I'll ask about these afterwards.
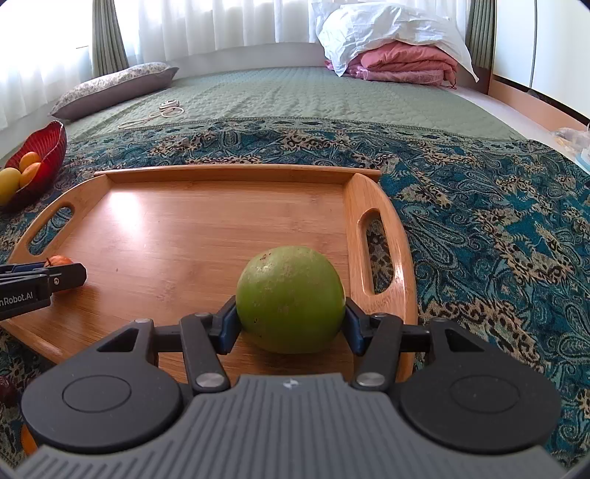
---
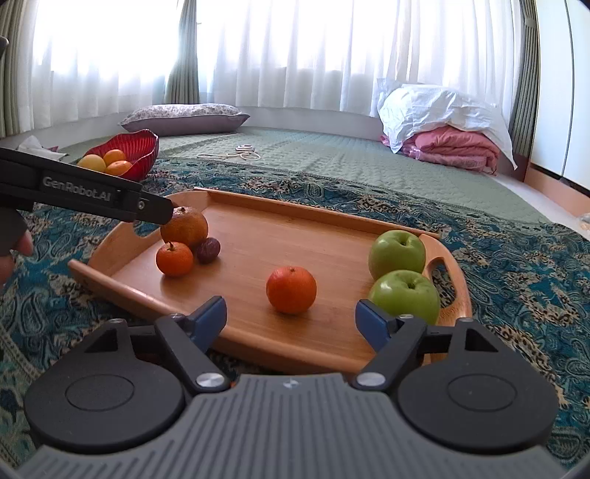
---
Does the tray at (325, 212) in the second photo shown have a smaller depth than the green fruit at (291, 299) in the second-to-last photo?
no

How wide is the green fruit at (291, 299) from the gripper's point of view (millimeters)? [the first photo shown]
46 mm

